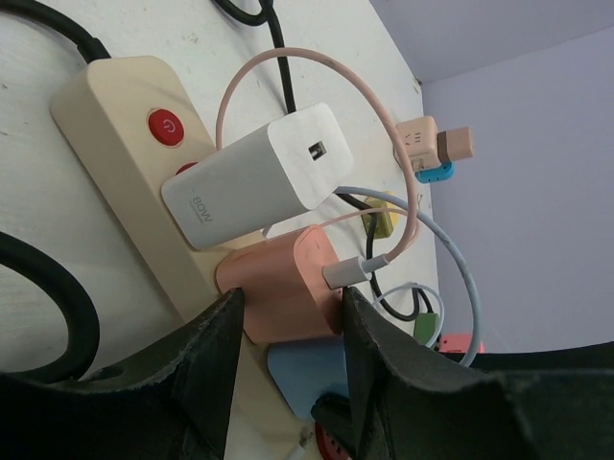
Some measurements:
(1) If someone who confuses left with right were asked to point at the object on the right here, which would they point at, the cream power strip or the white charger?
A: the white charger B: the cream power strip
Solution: B
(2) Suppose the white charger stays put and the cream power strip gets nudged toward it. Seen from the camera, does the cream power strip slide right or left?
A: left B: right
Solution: B
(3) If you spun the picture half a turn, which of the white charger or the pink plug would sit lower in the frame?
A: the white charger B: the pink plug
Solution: A
